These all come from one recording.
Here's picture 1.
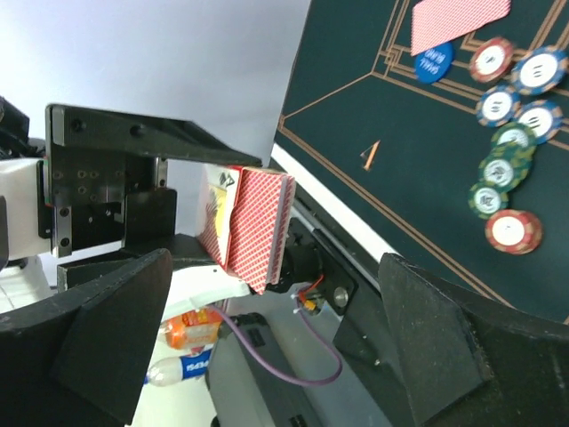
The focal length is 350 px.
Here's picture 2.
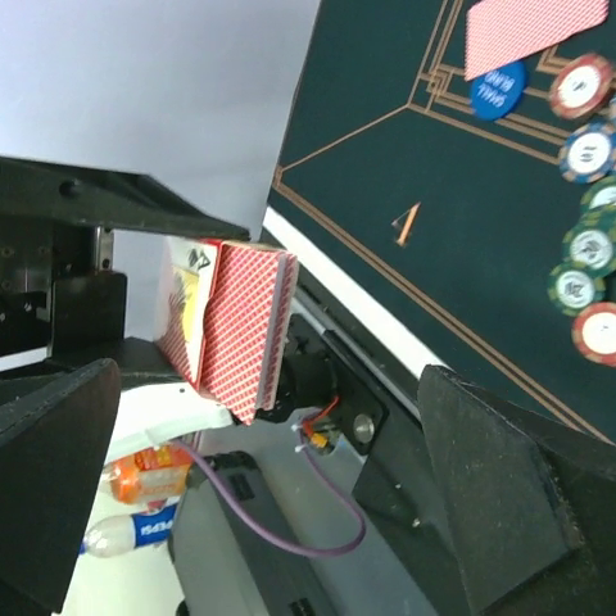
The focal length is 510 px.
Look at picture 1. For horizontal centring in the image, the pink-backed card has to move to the left.
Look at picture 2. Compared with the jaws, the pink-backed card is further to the right in the image.
